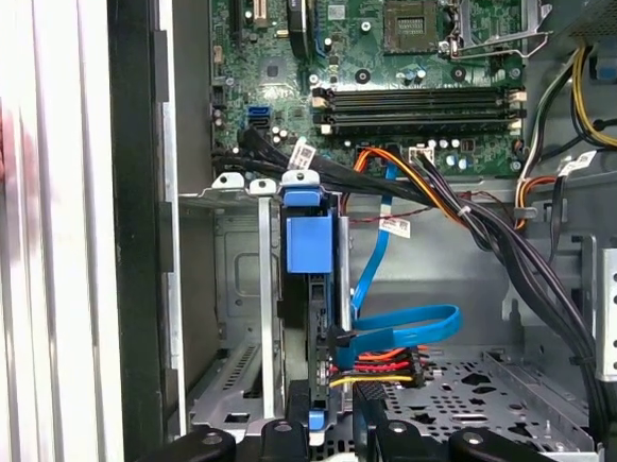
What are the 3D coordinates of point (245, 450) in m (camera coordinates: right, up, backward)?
(-0.017, -0.058, -0.110)

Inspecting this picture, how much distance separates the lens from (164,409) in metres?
0.19

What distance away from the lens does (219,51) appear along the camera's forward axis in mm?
336

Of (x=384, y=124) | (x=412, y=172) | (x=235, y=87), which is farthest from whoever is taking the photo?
(x=235, y=87)

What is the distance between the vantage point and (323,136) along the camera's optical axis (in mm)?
336

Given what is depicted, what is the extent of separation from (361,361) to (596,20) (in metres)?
0.27

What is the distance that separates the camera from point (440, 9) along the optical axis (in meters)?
0.33

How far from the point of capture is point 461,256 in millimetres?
353

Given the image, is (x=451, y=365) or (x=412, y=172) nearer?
(x=412, y=172)

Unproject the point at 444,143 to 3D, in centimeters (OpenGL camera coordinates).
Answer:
(10.4, 6.6, -32.3)

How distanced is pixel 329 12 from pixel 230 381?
0.29m

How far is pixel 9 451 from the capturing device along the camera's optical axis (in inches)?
14.58

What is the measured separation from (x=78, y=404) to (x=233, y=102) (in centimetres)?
29.7

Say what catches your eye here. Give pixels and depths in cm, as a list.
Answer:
- white table [43, 296]: 36.7 cm
- disk [308, 296]: 20.4 cm
- metal drive cage [234, 275]: 35.4 cm

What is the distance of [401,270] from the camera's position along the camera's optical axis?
0.35 metres

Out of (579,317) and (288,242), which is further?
(579,317)

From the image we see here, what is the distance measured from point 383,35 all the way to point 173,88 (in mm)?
209

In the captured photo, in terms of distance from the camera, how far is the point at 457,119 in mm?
323
